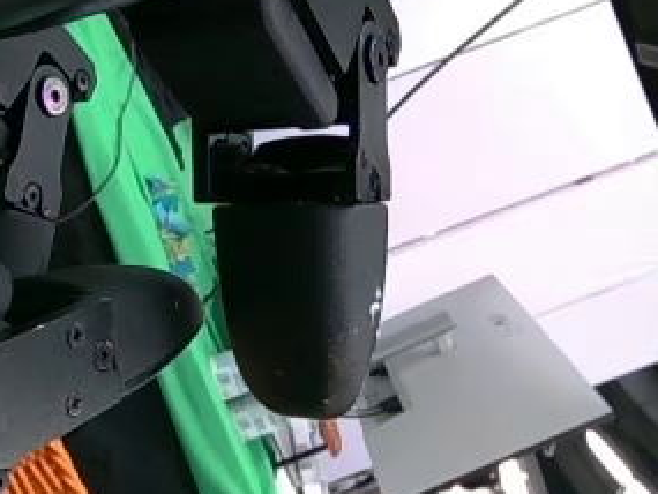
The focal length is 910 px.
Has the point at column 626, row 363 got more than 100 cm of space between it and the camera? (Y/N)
Y
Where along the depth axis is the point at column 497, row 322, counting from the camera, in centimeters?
roughly 162.6 cm
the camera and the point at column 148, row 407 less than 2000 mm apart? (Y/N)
Y
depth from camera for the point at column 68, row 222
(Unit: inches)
roughly 33.7 in
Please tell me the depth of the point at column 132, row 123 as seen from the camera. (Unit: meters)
roughly 0.971 m
